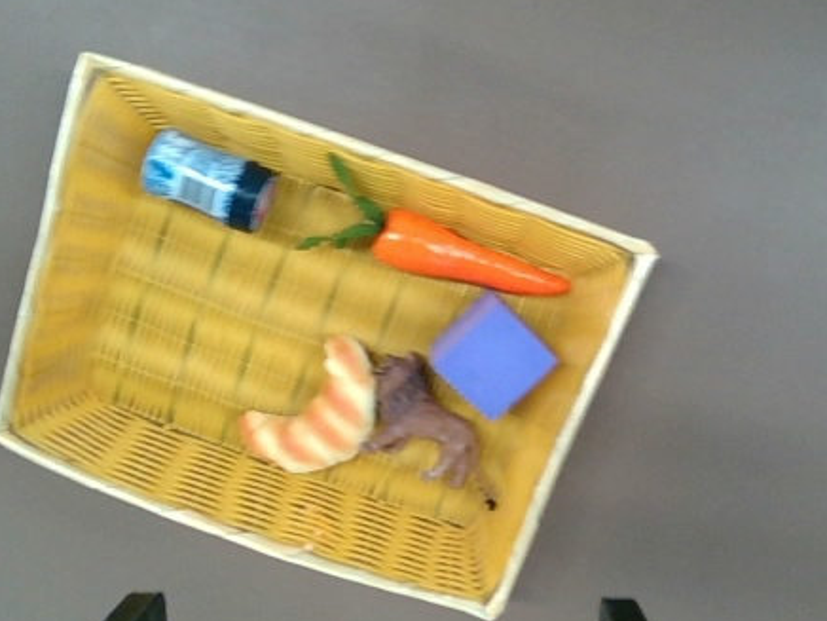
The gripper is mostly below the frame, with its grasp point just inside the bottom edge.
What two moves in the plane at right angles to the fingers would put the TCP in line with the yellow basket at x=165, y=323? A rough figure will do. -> Left: 0.19 m, up: 0.03 m.
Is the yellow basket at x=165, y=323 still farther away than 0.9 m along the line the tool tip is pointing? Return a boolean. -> False
